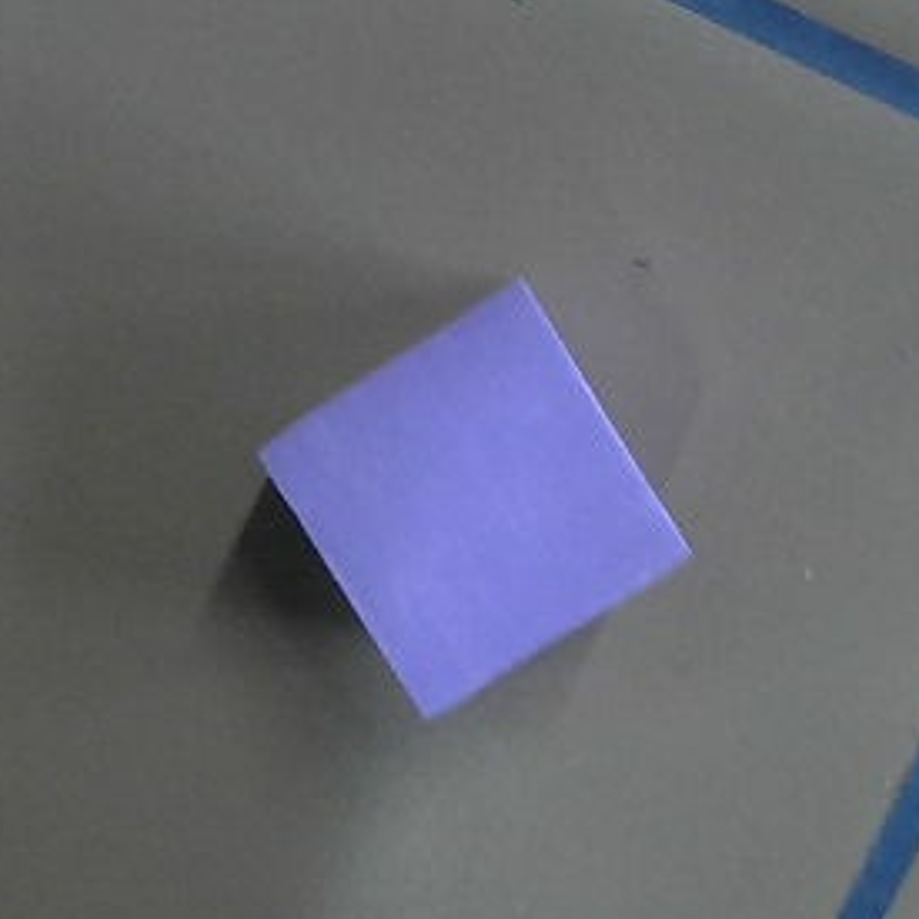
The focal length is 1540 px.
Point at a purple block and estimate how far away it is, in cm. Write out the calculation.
Position in the image: (479, 512)
Opposite edges: (389, 364), (559, 637)
Size in pixels = √((559 − 389)² + (637 − 364)²) = 322 px
Actual size ≈ 6.0 cm
Distance = focal length × actual size / size in pixels = 1540 × 6.0 / 322 = 28.7 cm
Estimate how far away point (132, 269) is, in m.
0.346
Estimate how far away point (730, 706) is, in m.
0.350
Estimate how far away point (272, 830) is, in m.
0.352
